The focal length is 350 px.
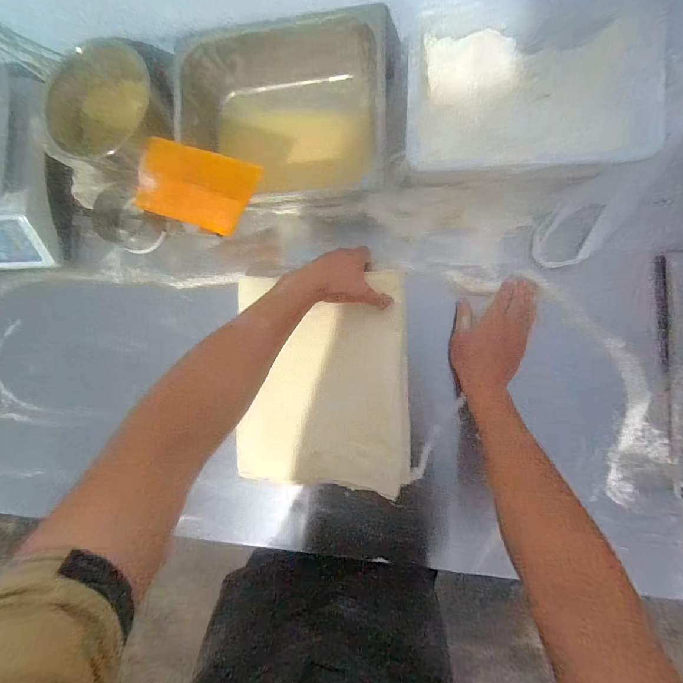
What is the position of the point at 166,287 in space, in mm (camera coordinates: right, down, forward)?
(-330, -100, 654)

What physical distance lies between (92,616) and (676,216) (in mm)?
770

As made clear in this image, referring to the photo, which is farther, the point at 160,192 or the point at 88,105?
the point at 88,105

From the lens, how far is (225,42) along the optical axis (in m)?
0.563

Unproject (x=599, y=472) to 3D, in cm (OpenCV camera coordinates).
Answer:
(38.3, 19.6, 52.5)

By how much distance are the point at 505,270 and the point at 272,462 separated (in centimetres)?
48.3

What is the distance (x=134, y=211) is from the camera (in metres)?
0.644

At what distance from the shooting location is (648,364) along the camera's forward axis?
20.38 inches

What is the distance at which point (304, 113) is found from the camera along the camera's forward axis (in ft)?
2.042

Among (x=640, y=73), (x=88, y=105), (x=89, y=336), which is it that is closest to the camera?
(x=640, y=73)

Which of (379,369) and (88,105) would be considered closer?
(379,369)

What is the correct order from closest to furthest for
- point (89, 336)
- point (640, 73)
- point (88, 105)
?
point (640, 73) < point (88, 105) < point (89, 336)

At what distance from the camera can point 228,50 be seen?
1.874 feet

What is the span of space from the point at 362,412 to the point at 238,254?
1.158 feet

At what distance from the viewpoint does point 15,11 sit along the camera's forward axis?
56.8 cm

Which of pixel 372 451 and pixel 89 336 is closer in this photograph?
pixel 372 451

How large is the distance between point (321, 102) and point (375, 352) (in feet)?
1.477

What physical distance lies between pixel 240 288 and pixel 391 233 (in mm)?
274

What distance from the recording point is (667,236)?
0.513 meters

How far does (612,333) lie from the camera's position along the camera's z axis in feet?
1.755

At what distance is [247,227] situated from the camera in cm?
61.9

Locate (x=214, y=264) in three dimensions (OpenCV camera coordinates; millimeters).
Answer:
(-232, -139, 637)

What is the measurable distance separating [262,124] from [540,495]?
0.707 meters
